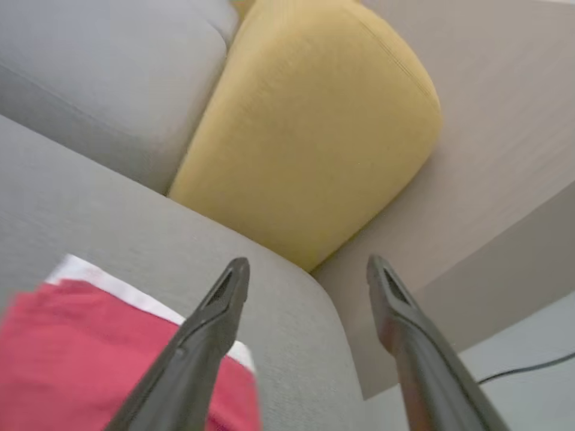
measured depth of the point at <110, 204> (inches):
11.8
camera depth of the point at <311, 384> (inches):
11.4
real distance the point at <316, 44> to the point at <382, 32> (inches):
3.5
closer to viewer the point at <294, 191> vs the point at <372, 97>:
point at <372, 97>
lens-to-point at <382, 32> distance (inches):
15.5
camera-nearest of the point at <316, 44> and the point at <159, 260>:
point at <159, 260>
